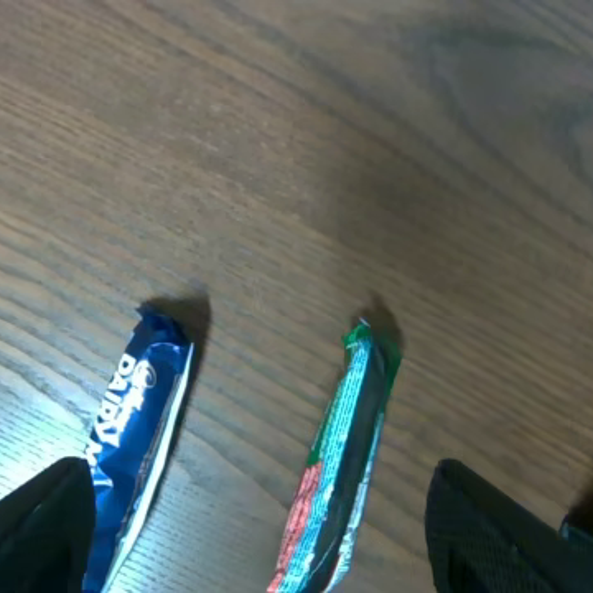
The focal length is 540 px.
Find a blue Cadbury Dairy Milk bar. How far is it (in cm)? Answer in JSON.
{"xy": [129, 442], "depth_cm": 24.2}
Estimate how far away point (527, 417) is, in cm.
27.4
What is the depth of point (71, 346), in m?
0.267
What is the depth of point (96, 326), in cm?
26.7
